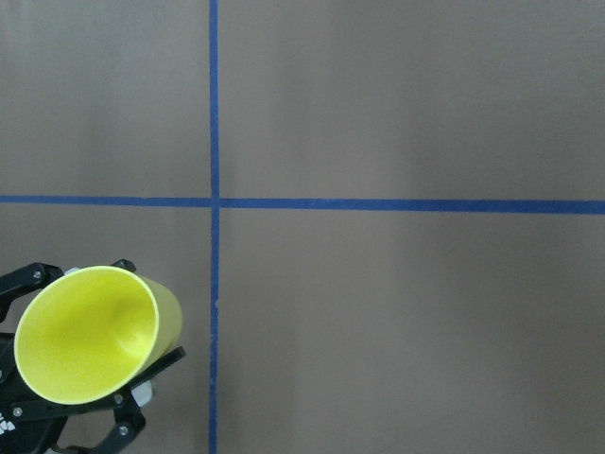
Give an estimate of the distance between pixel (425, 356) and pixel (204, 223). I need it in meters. About 0.247 m.
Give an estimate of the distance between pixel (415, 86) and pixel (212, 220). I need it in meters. About 0.231 m.
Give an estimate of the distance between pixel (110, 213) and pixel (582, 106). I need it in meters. About 0.471 m.
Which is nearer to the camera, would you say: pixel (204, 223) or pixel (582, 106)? Pixel (582, 106).
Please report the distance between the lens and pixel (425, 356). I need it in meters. About 0.358 m.
